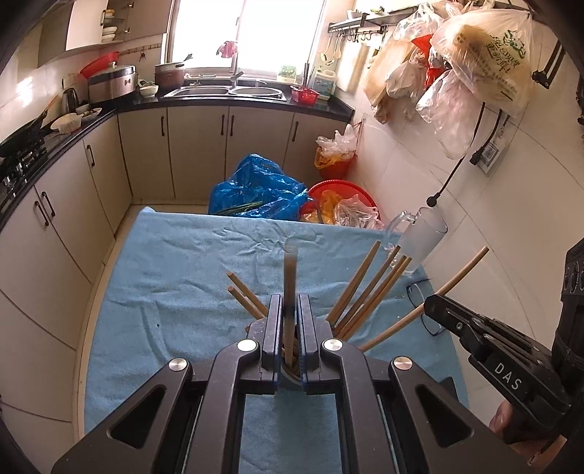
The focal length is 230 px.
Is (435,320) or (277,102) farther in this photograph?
(277,102)

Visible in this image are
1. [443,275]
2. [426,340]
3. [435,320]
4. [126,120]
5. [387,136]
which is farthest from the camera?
[126,120]

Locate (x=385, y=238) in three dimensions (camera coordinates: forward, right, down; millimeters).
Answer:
(470, 211, -11)

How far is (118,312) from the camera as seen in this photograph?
0.923ft

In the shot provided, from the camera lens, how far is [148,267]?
356mm

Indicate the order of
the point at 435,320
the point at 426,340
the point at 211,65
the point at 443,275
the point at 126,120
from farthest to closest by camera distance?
1. the point at 211,65
2. the point at 126,120
3. the point at 443,275
4. the point at 426,340
5. the point at 435,320

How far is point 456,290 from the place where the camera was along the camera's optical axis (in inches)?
19.86

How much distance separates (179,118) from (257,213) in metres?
0.891

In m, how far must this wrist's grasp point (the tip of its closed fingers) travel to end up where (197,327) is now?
0.251

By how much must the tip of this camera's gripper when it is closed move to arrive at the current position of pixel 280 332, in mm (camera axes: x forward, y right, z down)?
(-40, -4, 3)

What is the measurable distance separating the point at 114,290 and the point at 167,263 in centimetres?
11.8

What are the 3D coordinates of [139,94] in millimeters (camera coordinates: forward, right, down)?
(965, -980, -969)

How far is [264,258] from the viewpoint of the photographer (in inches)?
17.09

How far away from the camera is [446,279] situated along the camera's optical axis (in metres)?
0.549

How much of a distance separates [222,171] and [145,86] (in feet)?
2.893

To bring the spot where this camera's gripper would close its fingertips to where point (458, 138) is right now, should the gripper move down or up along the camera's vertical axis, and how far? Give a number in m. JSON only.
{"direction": "up", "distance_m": 0.323}

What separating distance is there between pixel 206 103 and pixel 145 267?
3.423 ft

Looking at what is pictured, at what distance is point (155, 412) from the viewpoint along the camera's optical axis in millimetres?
47

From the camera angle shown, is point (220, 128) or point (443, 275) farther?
point (220, 128)

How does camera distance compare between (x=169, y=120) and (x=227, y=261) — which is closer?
(x=227, y=261)

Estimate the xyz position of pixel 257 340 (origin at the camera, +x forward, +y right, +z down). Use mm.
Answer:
(86, -14, 40)

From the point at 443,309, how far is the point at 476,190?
52.9cm

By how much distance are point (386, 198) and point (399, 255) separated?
487mm

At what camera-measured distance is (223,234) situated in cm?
45.0

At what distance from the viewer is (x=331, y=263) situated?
0.463m

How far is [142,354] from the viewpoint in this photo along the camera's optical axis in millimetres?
254

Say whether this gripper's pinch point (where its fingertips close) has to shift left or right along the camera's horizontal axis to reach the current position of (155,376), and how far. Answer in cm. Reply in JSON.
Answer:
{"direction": "left", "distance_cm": 4.6}
